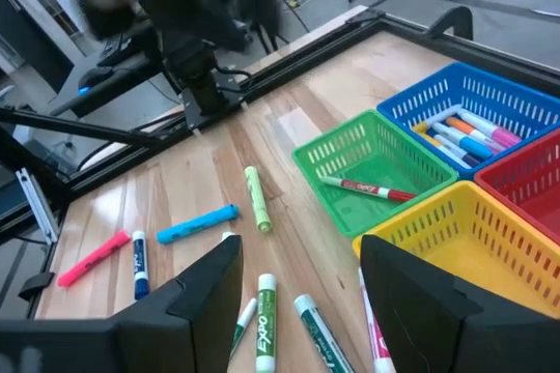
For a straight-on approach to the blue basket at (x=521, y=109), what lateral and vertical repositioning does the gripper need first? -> 24.1 cm to the right, 1.3 cm up
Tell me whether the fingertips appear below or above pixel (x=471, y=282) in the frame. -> Above
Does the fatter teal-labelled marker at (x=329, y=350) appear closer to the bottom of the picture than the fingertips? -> Yes
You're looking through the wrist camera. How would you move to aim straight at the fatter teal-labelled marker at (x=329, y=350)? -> 3.8 cm to the right, 16.5 cm down
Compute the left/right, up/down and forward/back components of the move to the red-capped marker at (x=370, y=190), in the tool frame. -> 10.1 cm to the right, 7.8 cm down, 25.5 cm forward
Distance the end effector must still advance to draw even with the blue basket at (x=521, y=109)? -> About 24.6 cm
